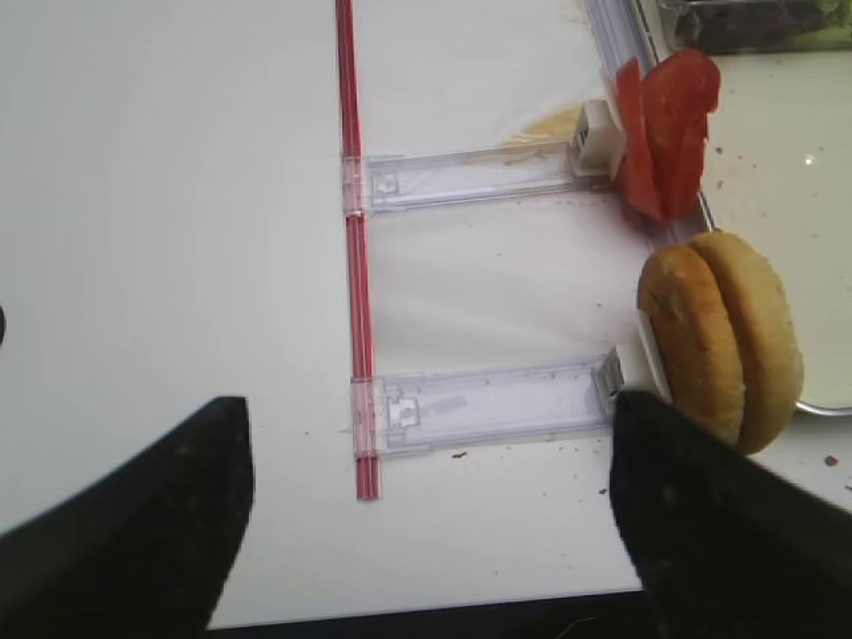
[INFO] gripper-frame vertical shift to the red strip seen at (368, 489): 5 inches down
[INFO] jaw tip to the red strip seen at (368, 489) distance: 8 inches
